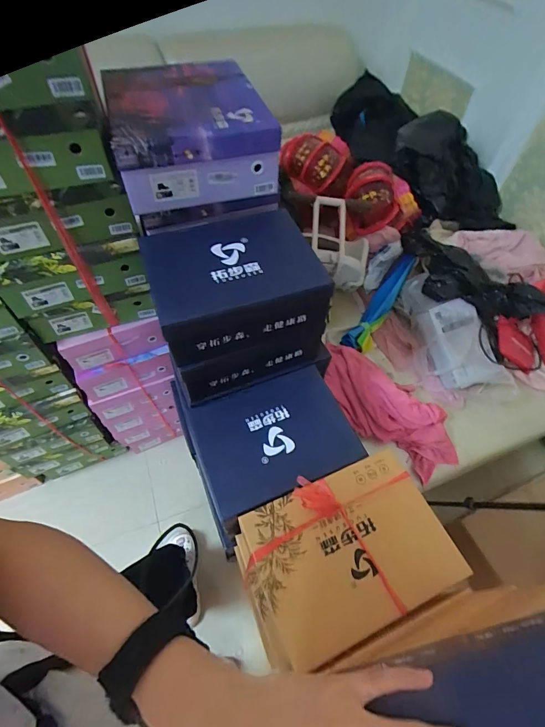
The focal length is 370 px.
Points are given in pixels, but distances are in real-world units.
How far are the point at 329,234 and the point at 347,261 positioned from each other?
30.5cm

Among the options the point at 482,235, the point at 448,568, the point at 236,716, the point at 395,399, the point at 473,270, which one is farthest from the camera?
the point at 482,235

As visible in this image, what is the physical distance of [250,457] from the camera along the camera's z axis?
0.694 m

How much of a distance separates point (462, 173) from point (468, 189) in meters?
0.067

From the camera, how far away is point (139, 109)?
2.148ft

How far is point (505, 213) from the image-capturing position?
1461mm

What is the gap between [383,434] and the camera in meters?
1.013

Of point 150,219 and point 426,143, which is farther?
point 426,143

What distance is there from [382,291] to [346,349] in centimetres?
27.8

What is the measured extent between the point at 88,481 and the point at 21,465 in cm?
30.7

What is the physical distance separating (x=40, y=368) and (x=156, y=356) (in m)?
0.273

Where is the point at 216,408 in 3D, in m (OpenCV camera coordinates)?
(-0.113, 0.090, 0.751)

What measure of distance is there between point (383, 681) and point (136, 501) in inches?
51.41

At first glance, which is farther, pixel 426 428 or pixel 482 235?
pixel 482 235

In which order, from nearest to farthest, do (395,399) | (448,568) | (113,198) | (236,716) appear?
(236,716)
(448,568)
(113,198)
(395,399)

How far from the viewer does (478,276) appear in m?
1.092

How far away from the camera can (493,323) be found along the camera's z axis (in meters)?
1.139

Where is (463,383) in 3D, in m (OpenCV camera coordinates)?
(0.550, 0.058, 1.068)

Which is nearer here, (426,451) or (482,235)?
(426,451)

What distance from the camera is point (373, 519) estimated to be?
0.628 metres

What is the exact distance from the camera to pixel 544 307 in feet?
3.394

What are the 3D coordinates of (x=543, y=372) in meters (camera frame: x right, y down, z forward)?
(0.850, 0.027, 1.166)

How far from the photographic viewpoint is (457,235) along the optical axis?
1295mm
